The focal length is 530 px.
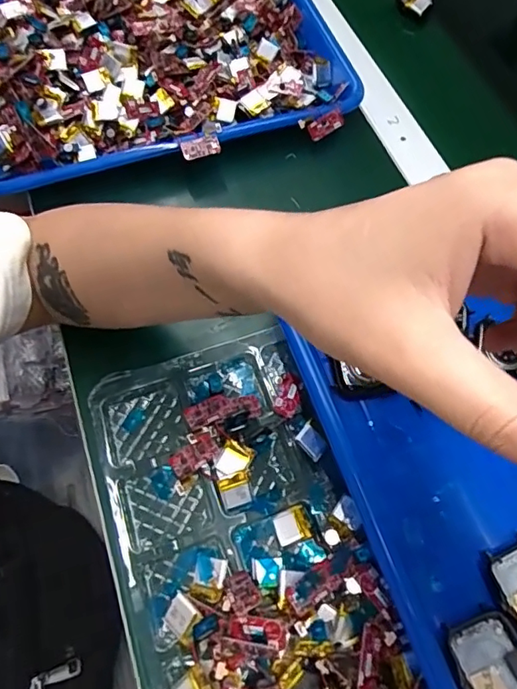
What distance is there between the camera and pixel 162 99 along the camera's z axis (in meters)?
0.42

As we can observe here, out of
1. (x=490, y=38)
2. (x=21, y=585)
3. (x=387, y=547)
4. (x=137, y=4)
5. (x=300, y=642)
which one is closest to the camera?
(x=300, y=642)

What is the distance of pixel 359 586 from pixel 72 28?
0.51m

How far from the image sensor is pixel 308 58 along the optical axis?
0.45 m

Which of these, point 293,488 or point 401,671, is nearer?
point 401,671

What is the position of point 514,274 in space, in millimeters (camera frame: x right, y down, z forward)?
(85, -24, 176)

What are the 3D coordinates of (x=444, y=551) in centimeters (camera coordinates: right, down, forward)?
(10.3, 11.4, 30.9)

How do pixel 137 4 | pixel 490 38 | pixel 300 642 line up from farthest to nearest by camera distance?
pixel 490 38, pixel 137 4, pixel 300 642

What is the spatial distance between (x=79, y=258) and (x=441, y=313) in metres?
0.20

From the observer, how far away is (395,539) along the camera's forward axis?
1.035ft

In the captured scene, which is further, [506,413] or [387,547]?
[387,547]

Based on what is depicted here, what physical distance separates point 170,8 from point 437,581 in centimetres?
51.0

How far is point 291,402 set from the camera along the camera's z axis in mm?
339

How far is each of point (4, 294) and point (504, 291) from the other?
0.768 ft

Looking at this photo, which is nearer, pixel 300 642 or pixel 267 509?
pixel 300 642

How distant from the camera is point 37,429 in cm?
52.8

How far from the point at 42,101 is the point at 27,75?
0.072 ft

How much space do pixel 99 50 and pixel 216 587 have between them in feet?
1.39

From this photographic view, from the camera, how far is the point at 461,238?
135mm

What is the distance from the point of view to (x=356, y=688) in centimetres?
26.8

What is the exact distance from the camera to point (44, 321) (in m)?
0.33

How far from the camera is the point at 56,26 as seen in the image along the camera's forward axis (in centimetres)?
46.3

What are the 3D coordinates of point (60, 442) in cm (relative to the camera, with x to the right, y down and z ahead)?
(-18.8, 9.2, 51.0)
